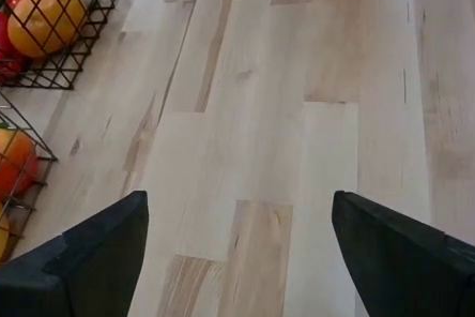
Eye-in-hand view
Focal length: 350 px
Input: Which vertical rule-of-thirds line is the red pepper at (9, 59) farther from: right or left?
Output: right
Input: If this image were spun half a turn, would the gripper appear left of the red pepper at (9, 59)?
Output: yes
